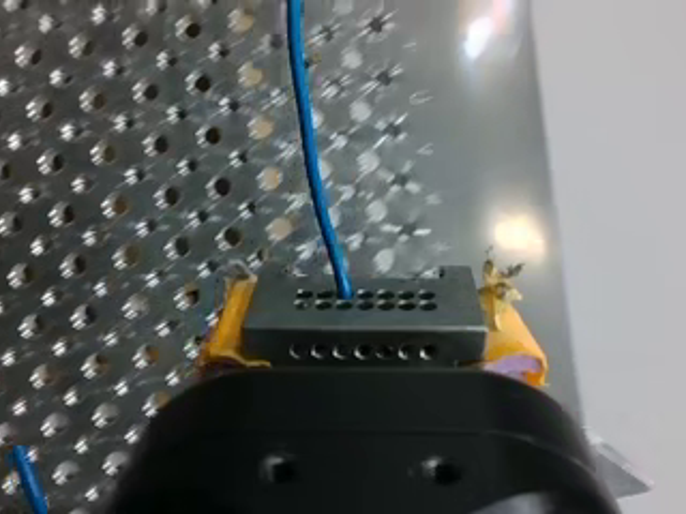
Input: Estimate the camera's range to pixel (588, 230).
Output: 27.4 cm
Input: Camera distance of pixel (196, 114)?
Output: 25.2 cm
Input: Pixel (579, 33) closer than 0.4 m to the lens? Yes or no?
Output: yes
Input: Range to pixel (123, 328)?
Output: 25.8 cm
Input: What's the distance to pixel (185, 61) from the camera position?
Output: 25.0 cm
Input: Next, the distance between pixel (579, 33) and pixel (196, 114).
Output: 15.8 cm
